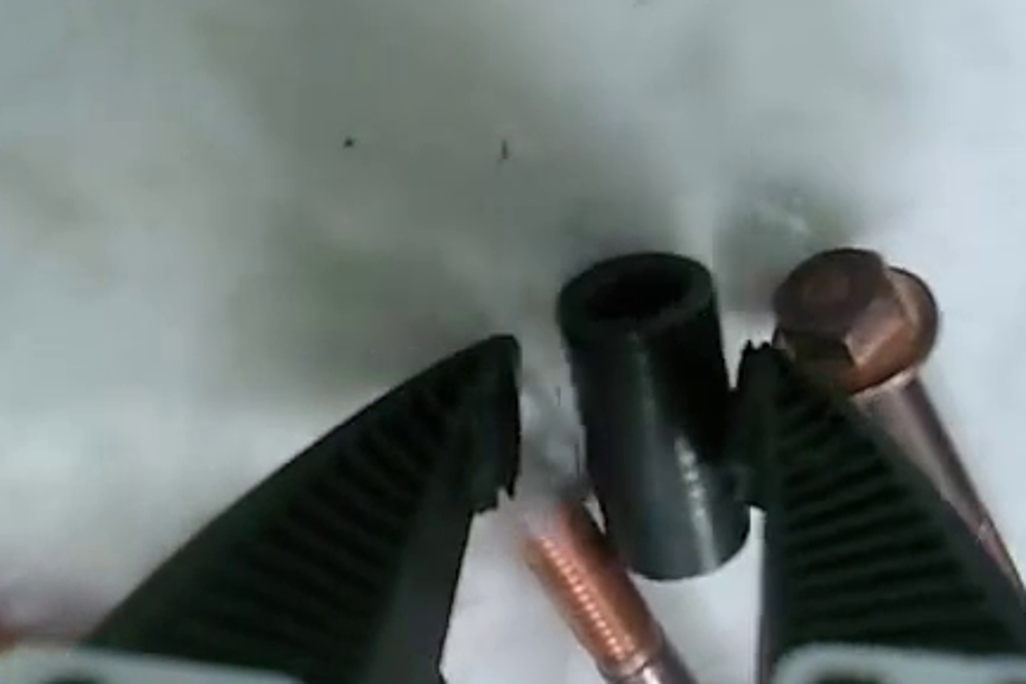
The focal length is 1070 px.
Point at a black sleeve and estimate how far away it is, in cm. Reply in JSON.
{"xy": [656, 419], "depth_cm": 10.9}
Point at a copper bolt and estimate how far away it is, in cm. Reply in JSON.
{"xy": [851, 317], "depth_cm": 11.5}
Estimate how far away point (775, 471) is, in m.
0.099
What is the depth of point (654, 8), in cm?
11.0
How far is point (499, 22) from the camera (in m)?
0.104
